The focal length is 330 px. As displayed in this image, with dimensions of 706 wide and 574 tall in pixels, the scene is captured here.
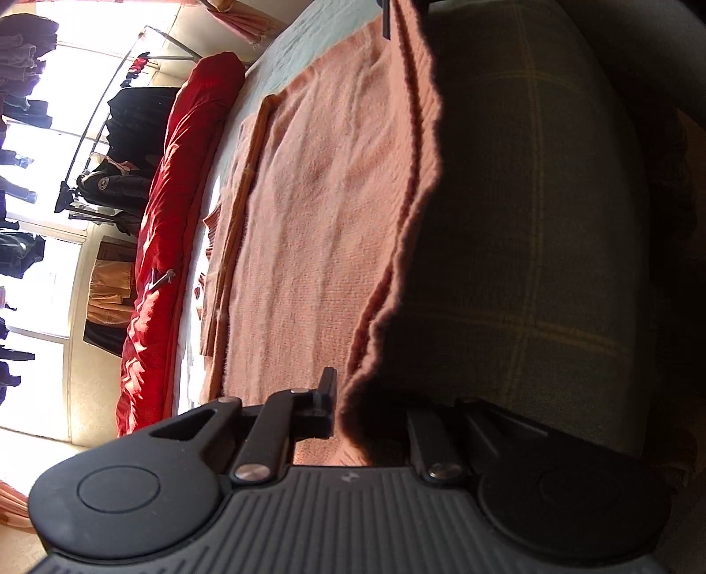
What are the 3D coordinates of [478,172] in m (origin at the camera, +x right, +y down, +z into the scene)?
(0.072, -0.070, 0.165)

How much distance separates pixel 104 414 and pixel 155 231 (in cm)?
204.9

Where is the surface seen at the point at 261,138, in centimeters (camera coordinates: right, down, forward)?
(-12.9, -23.5, 43.4)

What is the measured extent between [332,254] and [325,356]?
0.252ft

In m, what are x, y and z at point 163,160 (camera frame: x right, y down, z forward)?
(-0.605, -0.450, 0.881)

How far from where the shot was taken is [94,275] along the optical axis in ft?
4.718

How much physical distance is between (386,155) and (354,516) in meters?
0.224

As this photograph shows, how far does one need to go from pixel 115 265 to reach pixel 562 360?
1.993 m

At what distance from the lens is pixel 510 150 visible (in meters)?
0.152

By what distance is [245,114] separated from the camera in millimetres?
663

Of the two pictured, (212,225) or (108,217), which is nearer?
(212,225)

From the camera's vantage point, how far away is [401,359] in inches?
6.57

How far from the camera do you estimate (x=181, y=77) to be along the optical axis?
2097 millimetres

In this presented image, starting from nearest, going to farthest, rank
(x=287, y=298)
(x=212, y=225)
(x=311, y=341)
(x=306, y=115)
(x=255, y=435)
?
(x=255, y=435) < (x=311, y=341) < (x=287, y=298) < (x=306, y=115) < (x=212, y=225)

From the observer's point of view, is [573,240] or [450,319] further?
[450,319]

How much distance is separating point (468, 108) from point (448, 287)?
11.6 centimetres

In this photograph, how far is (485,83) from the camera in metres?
0.166

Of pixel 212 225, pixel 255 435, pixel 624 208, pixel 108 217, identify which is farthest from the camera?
pixel 108 217

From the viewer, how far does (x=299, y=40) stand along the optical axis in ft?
1.695

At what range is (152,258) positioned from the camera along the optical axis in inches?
32.32

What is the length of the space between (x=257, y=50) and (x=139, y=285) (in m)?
1.920

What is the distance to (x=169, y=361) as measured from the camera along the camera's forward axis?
75.4 centimetres

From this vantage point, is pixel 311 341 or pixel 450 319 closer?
pixel 450 319
